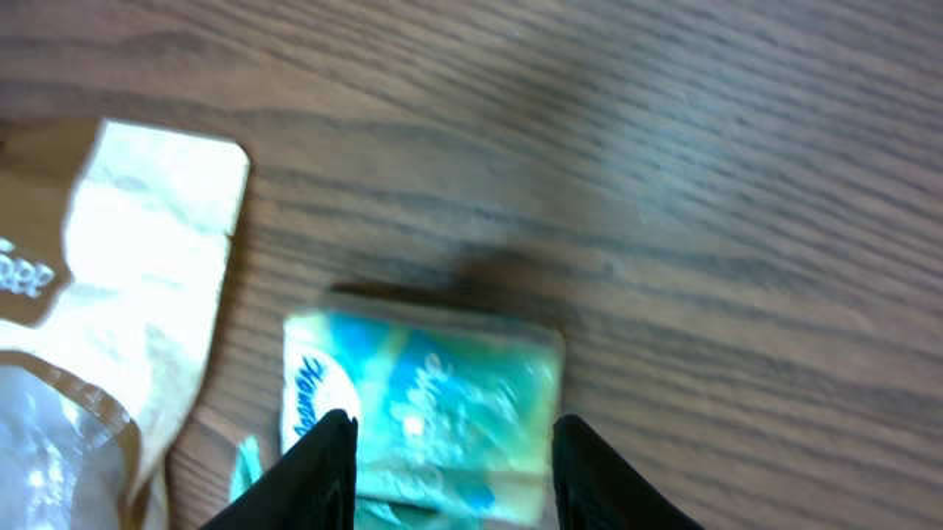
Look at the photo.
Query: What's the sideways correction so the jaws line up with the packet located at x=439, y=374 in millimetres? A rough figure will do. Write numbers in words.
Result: Left by six millimetres.
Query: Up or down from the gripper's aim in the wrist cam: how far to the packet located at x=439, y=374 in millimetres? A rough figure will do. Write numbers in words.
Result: Up by four millimetres.
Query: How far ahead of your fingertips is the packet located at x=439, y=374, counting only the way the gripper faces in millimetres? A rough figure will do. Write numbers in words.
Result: Fifteen millimetres.
